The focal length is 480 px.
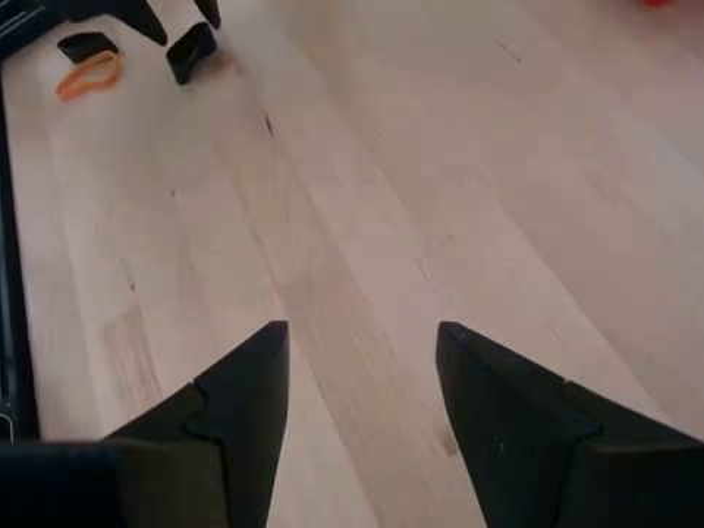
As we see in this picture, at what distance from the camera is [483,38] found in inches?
12.90

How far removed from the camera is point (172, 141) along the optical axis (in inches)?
14.60

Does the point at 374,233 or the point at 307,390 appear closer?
the point at 307,390

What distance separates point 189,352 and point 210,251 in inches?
2.74

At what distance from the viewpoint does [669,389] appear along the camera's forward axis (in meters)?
0.22

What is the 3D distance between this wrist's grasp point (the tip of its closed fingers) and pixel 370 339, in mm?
160

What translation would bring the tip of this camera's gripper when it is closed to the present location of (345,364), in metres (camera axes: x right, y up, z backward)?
(-0.008, -0.038, -0.156)

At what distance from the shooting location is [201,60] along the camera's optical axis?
39.8cm

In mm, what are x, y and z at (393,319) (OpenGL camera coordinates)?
(23, -31, -269)

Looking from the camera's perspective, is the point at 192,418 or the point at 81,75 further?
the point at 81,75

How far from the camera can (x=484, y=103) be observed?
1.010 feet

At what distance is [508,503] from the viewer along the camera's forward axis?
7.8 centimetres

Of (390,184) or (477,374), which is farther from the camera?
(390,184)

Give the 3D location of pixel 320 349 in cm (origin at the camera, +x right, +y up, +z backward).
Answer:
(-1.8, -4.9, -27.3)

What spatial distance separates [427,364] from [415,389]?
0.01m

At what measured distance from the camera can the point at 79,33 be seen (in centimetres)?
43.7

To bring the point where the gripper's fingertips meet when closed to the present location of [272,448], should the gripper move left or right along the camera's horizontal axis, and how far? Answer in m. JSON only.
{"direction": "left", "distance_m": 0.018}

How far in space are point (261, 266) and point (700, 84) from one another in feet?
0.90

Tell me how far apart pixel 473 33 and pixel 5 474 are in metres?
0.36

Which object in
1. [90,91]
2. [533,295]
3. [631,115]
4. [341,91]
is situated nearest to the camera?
[533,295]

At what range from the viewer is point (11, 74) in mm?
475

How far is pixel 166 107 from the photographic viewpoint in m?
0.39

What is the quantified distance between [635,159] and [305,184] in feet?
0.64

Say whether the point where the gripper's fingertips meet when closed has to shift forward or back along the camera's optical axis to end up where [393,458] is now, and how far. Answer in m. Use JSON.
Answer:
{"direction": "forward", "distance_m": 0.131}

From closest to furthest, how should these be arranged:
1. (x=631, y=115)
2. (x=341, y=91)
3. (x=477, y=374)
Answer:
(x=477, y=374)
(x=631, y=115)
(x=341, y=91)

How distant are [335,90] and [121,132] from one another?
190 mm

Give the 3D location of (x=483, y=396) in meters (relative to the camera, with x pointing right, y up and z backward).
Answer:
(0.023, -0.024, -0.086)
